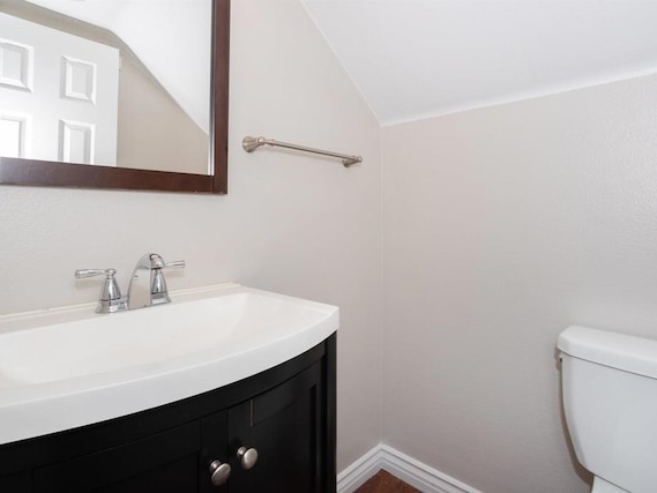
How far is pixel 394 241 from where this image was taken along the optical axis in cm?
161

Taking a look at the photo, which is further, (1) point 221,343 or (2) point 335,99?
(2) point 335,99

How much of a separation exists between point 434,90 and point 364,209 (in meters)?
0.53

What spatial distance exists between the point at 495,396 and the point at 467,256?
513 mm

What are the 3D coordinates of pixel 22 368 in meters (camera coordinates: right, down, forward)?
(-0.56, 0.22, 0.69)

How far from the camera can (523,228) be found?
123 cm

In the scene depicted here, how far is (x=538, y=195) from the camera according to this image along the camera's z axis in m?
1.20

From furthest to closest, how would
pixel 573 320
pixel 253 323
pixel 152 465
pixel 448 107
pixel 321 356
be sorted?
pixel 448 107 → pixel 573 320 → pixel 253 323 → pixel 321 356 → pixel 152 465

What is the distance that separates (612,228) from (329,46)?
1.15m

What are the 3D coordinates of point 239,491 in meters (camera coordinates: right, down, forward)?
(-0.15, 0.42, 0.64)

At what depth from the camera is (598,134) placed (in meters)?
1.08

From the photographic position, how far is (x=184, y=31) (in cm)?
104

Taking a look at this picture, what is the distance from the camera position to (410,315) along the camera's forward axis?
156cm

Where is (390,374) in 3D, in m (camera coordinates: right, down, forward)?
(0.28, 0.57, 1.65)

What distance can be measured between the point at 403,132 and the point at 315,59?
0.46 metres

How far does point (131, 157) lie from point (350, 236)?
85cm

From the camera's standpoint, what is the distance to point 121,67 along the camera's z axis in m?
0.93

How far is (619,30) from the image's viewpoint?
3.23ft

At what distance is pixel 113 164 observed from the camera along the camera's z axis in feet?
2.99

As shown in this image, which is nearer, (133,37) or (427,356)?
(133,37)

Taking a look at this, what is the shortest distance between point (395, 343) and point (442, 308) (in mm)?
297

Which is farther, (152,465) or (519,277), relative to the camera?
(519,277)

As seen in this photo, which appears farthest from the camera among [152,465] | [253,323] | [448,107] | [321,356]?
[448,107]
